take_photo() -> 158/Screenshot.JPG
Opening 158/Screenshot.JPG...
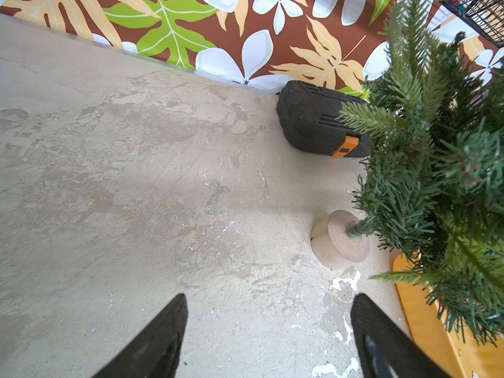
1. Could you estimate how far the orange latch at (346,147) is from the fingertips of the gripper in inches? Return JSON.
{"value_in": 16.0}
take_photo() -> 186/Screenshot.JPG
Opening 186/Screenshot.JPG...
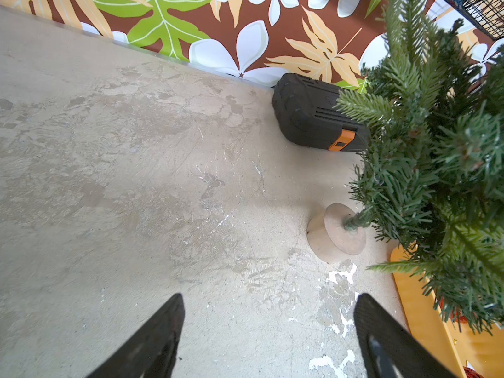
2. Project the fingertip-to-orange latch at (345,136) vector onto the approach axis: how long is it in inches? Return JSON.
{"value_in": 14.5}
